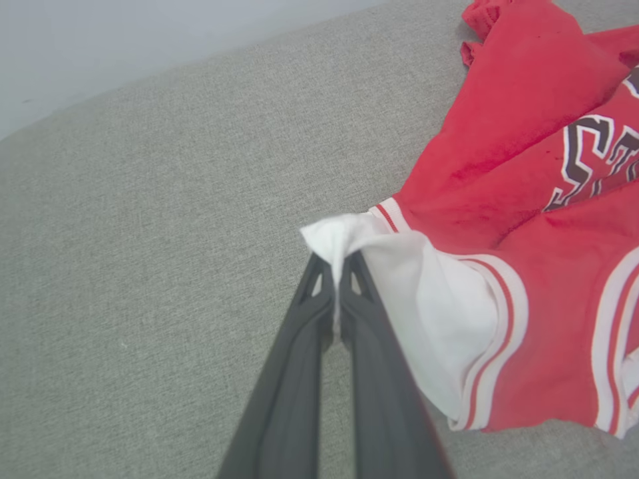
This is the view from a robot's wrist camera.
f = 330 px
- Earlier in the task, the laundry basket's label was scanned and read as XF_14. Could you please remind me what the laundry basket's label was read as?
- It was XF_14.
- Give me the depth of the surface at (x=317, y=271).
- Close to 3.7 inches.
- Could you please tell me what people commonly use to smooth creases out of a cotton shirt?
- A clothes iron.
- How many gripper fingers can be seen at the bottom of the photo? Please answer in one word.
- Two
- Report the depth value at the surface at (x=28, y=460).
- It's 7.7 inches away.
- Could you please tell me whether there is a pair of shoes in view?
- No, there isn't.
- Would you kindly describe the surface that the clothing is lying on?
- It is lying on a plain grey surface with a woven, fabric-like texture.
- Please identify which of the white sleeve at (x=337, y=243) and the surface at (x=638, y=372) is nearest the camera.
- Closer: the white sleeve at (x=337, y=243)
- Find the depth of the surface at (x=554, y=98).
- Depth: 7.5 inches.
